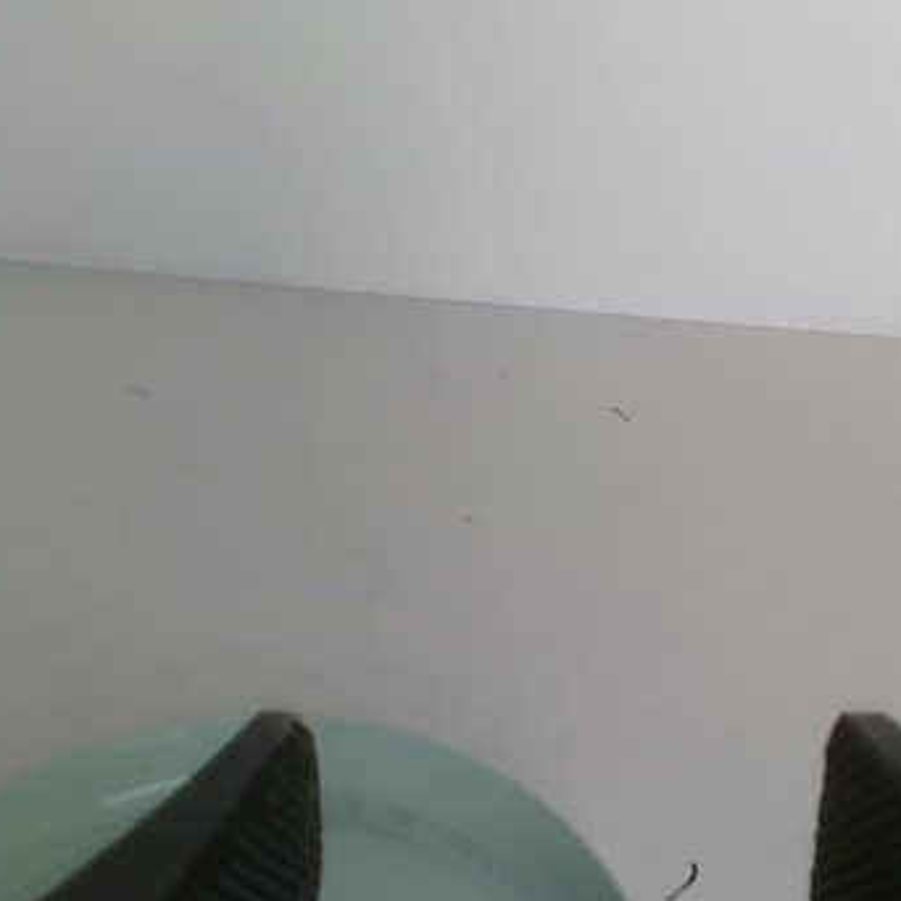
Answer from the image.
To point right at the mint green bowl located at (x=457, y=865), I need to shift 2 cm to the left and 13 cm down.
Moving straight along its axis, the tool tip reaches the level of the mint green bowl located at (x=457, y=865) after 15 cm.
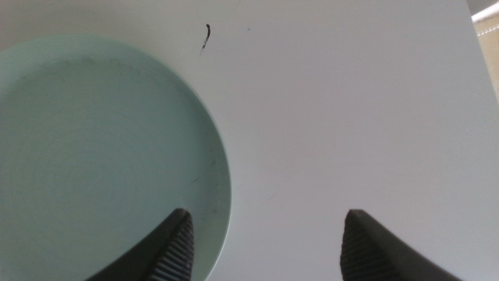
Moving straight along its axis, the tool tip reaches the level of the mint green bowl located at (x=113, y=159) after 11 cm.
